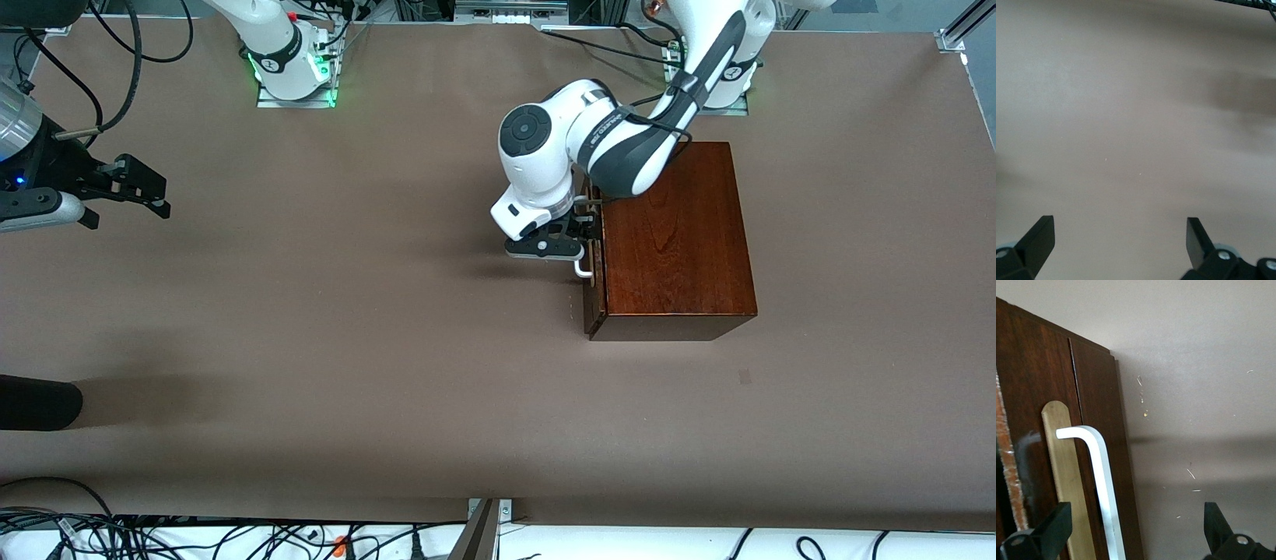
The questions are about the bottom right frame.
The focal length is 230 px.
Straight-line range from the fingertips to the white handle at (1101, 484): 32 millimetres.
